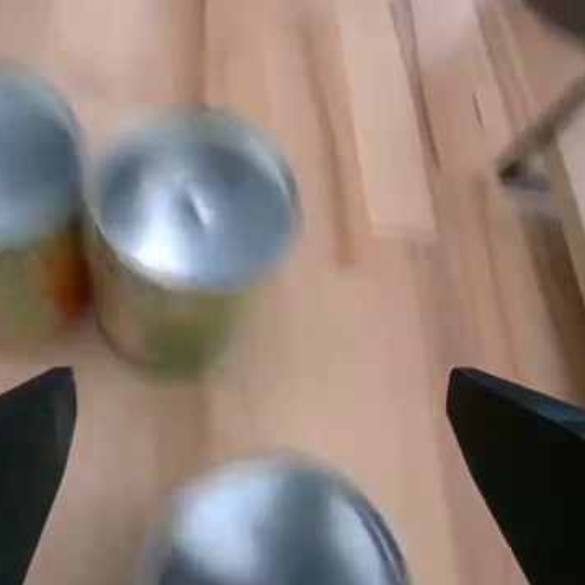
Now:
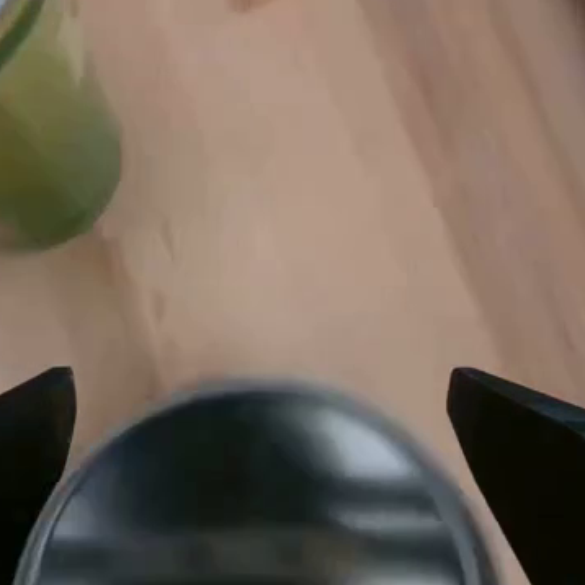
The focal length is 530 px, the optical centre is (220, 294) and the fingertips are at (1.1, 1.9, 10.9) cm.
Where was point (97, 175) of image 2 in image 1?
[220, 343]
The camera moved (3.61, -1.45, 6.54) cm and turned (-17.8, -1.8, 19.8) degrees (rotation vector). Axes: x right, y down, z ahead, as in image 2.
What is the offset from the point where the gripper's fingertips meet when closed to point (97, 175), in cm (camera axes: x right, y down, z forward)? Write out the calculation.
Match in image 1: (220, 343)
Lens distortion: small
Corrected for the turn = (220, 343) rotated by (17.8, 1.8, -19.8) degrees = (225, 174)
Disparity in x = 225 - 97 = 128 px
Pixels from centre = 225 - 220 = 5 px
Depth = (focal length * move right - pixels from centre * move ahead) / disparity = (530 * 3.61 - 5 * 6.54) / 128 = (1913.3 - 32.7) / 128 = 1880.6 / 128 = 14.7 cm
Right of the camera = (x - centre x) * depth / focal length = (97 - 220) * 14.7 / 530 = -3.4 cm
Down from the camera = (y - centre y) * depth / focal length = (175 - 294) * 14.7 / 530 = -3.3 cm
Offset = (right, down, depth) - fingertips = (-3.4, -3.3, 14.7) - (1.1, 1.9, 10.9) = (-4.5, -5.2, 3.8) cm
If I closed now, would that point be between the fingertips? no
